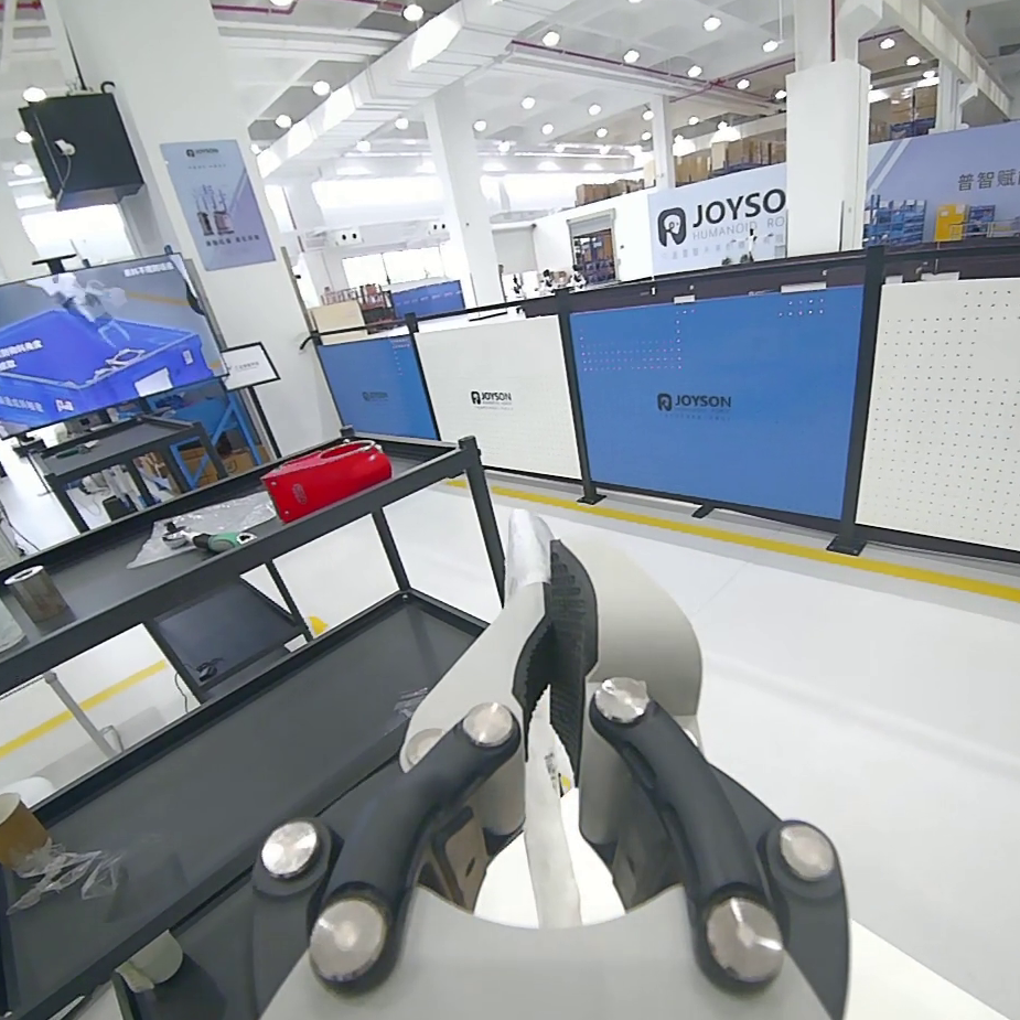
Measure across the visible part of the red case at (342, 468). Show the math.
Real span ≈ 13.7 cm
Edge pixels: (271, 500), (381, 452)
Apparent span = √((381 - 271)² + (500 - 452)²) = 120 px
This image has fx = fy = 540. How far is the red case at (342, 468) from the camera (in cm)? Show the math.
Distance from the camera = focal length · real span / apparent span = 540 · 13.7 / 120 = 61.6 cm
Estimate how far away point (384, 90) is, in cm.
443.6
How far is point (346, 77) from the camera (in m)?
4.550
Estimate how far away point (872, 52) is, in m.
4.402
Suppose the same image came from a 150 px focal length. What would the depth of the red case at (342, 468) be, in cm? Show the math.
Distance from the camera = focal length · real span / apparent span = 150 · 13.7 / 120 = 17.1 cm
